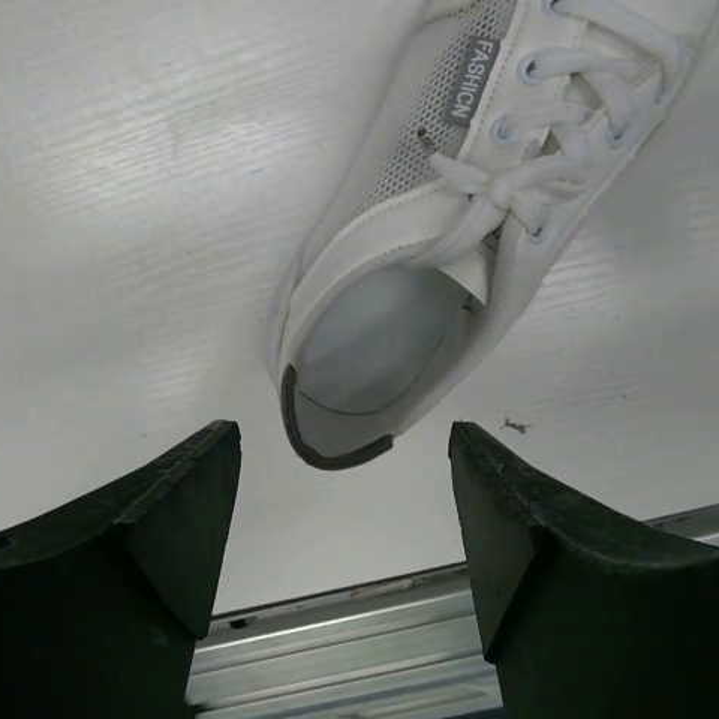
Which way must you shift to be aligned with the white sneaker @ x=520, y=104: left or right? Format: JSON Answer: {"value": "right"}
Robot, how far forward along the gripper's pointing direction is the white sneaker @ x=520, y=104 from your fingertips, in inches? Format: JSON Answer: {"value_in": 3.2}
